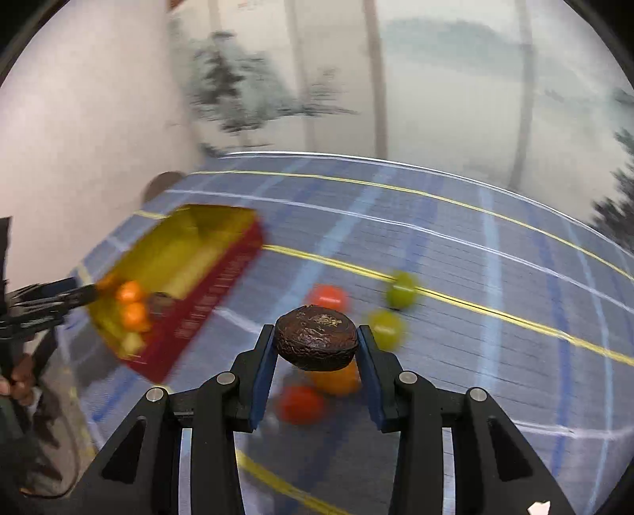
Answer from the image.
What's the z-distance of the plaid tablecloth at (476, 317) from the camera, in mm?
roughly 201 mm
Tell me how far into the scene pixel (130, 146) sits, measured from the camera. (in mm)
roughly 1145 mm
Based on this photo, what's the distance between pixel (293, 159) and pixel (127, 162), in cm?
roughly 144.6 cm
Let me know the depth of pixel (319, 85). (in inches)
roughly 33.1 in
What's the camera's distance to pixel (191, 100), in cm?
roughly 126.9 cm
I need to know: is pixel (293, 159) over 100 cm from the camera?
no
